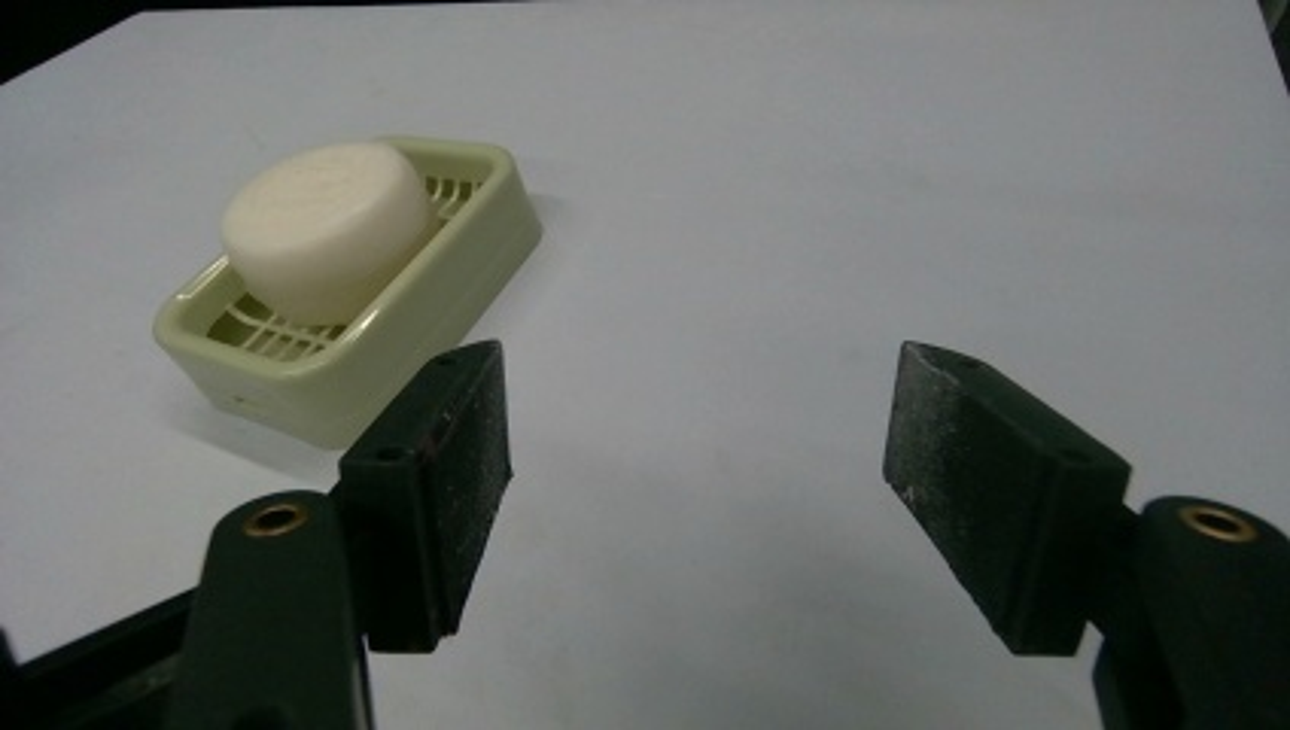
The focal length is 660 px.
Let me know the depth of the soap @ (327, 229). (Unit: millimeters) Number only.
196
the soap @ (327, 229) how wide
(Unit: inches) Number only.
2.5
